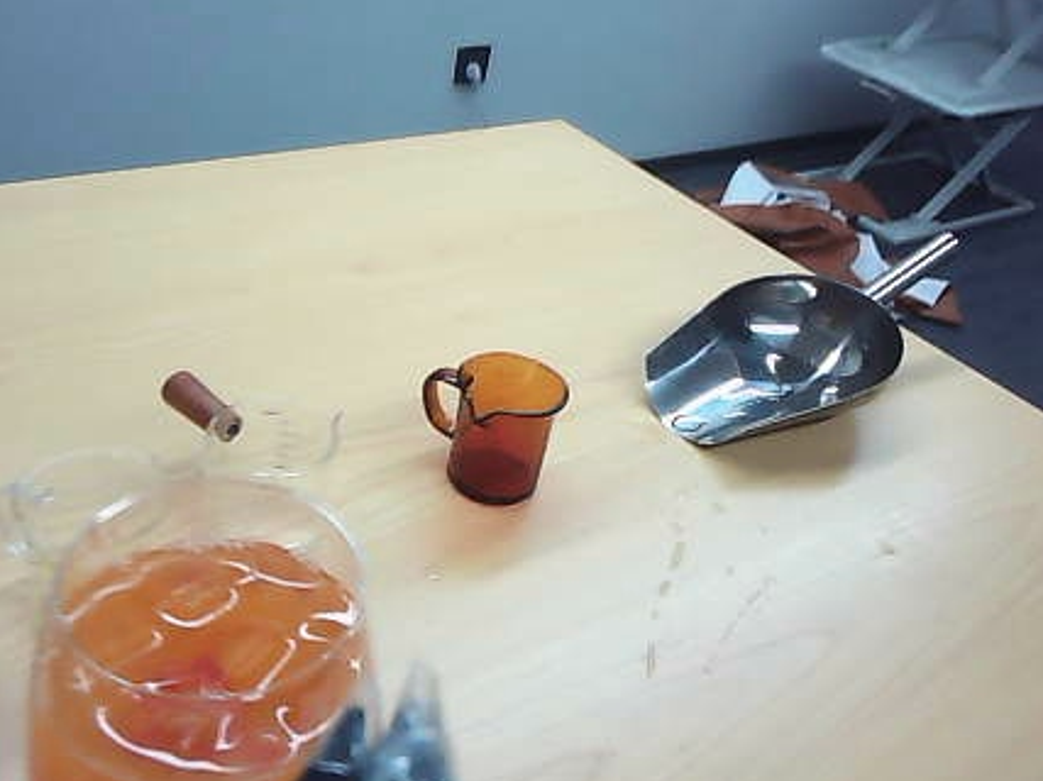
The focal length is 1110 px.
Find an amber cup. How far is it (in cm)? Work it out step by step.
Pixel: (509, 394)
Endpoints: (495, 352), (495, 501)
Size in pixels = 501 − 352 = 149 px
Actual size ≈ 7.8 cm
Distance = focal length × actual size ÷ size in pixels = 1110 × 7.8 ÷ 149 = 58.1 cm
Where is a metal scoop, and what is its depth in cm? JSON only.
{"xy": [782, 350], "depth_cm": 72.6}
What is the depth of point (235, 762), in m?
0.224
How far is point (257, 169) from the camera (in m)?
0.885
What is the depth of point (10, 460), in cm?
54.8
